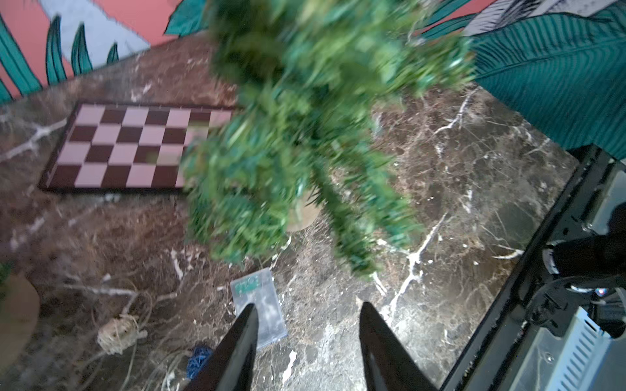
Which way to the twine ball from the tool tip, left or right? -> Left
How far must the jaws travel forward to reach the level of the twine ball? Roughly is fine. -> 0.08 m
